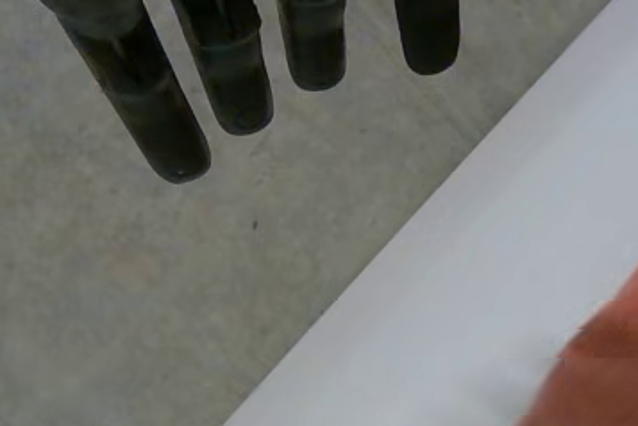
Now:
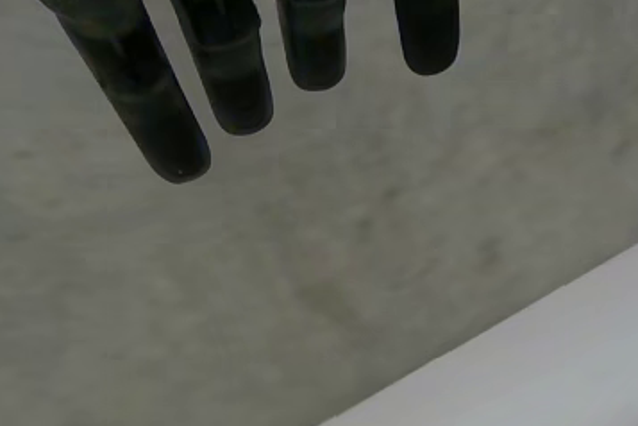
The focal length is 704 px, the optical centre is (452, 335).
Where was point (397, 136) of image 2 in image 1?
out of view
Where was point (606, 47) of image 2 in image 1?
out of view
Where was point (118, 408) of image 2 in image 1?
[282, 193]
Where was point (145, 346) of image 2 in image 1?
[284, 127]
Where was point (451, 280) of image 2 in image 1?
out of view
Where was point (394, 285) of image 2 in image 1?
out of view
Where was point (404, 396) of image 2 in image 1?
[539, 99]
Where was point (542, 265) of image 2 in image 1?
out of view
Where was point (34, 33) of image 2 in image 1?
out of view
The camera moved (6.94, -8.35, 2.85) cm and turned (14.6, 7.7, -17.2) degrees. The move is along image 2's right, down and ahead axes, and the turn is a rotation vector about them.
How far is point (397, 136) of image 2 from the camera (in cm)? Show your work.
Match in image 1: out of view, so can't triangulate
Depth ≈ 67.9 cm
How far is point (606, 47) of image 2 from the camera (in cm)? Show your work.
Match in image 1: out of view, so can't triangulate
Depth ≈ 77.1 cm
